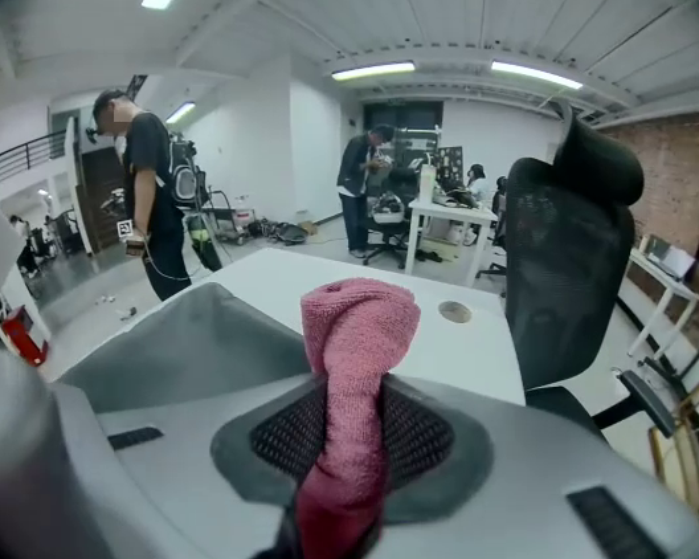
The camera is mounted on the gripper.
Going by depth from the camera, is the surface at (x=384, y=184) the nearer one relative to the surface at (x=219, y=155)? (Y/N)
Y.

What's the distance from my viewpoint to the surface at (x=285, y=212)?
About 10.0 ft.

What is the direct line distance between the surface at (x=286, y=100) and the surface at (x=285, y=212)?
About 5.5 ft.

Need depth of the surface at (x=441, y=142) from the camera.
About 11.4 ft.

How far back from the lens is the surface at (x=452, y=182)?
About 4.0 ft.

